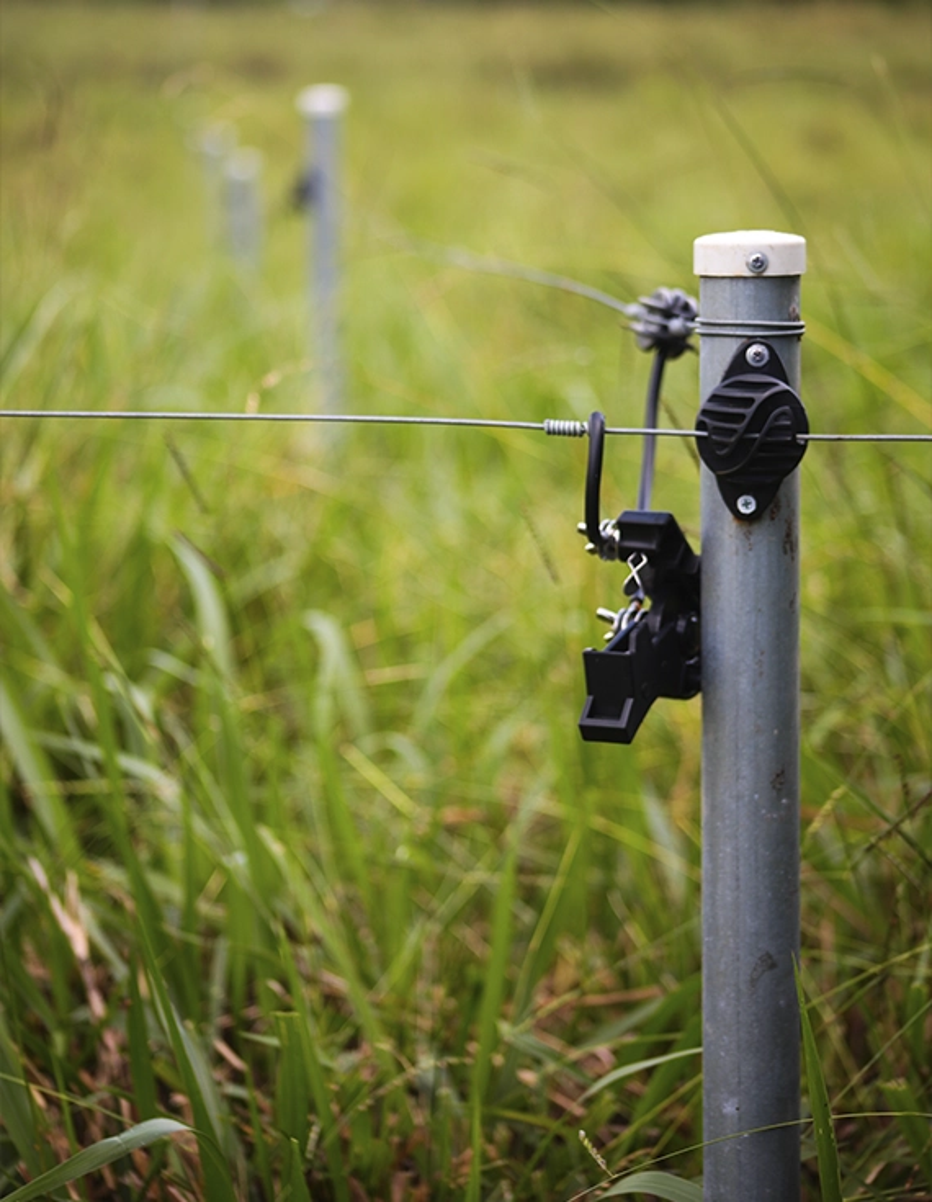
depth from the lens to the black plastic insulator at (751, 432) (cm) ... 83
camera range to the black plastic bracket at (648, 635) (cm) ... 86
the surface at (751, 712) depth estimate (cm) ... 86
